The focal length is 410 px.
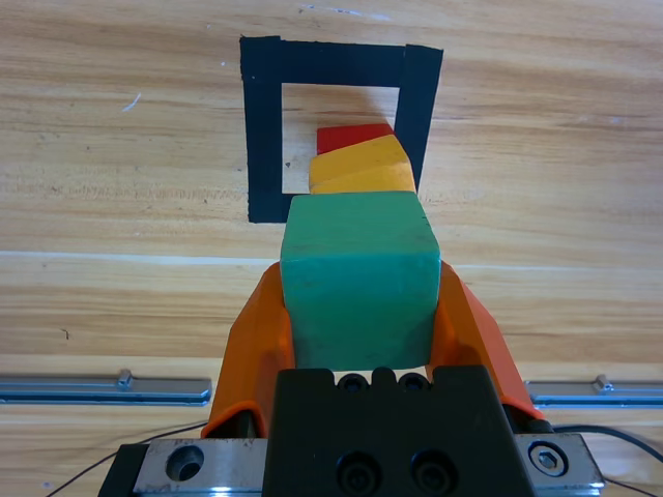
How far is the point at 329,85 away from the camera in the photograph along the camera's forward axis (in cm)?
21.3

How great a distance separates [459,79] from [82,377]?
34.1 centimetres

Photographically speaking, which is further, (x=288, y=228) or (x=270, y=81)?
(x=270, y=81)

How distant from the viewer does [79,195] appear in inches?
9.45

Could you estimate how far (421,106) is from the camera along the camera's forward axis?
22.1cm

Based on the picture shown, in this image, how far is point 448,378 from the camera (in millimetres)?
78

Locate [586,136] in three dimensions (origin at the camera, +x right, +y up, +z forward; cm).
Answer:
(14.7, 6.7, 23.2)

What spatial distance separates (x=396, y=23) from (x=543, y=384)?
0.993ft

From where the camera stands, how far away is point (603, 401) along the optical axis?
0.334 metres

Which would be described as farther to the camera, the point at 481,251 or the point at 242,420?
the point at 481,251

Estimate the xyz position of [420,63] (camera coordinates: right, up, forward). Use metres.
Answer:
(0.046, 0.097, 0.210)

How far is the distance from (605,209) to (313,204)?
22.5cm

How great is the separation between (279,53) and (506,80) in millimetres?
120

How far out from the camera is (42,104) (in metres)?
0.213

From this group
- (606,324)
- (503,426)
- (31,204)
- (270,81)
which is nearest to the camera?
(503,426)

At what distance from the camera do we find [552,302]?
0.297 meters

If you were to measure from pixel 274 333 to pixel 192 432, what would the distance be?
1.021ft

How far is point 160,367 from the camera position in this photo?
0.315 metres

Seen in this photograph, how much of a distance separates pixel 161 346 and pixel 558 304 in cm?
29.7

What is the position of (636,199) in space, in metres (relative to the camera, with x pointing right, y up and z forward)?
(0.193, 0.033, 0.254)

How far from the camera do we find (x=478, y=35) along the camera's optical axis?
0.667 ft

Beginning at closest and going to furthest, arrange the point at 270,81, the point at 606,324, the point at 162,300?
the point at 270,81, the point at 162,300, the point at 606,324

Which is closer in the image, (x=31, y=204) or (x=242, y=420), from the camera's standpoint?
(x=242, y=420)
